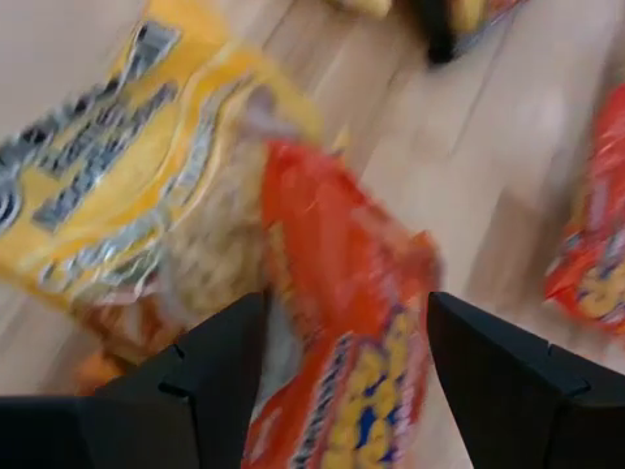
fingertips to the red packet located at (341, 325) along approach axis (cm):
2.5
